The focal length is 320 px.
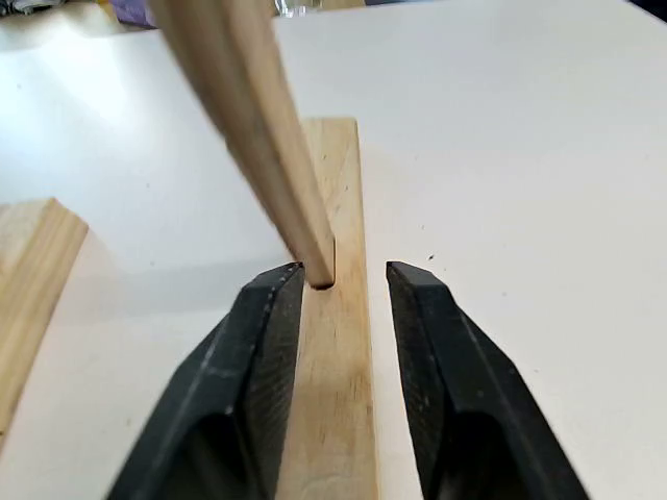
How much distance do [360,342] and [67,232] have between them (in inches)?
6.73

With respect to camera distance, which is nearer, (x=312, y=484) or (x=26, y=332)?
(x=312, y=484)

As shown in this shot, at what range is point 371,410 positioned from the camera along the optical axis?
3.94 inches

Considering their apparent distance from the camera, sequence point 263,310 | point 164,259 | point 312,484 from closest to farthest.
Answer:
point 263,310 → point 312,484 → point 164,259

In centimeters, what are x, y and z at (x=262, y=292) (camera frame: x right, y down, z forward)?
(-1.8, 0.7, 7.2)

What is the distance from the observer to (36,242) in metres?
0.154

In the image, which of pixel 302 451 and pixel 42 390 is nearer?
pixel 302 451

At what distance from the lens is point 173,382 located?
0.198ft

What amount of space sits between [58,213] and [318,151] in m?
0.143

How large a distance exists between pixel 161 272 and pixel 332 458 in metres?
0.128

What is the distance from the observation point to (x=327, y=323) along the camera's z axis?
0.117 meters

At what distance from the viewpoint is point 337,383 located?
10.5 centimetres

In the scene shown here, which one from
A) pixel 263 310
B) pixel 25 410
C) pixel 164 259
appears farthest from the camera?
pixel 164 259

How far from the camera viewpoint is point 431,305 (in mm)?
68

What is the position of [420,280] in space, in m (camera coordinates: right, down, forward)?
(0.020, 0.005, 0.078)

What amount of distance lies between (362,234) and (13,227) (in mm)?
174

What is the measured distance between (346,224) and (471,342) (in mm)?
92

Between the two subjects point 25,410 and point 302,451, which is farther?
point 25,410

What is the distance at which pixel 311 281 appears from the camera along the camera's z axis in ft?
0.384

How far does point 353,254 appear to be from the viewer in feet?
0.441

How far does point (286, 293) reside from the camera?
0.255ft

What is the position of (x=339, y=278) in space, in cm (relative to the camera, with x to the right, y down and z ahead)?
(0.0, 0.7, 12.8)

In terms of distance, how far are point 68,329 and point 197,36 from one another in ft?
0.535
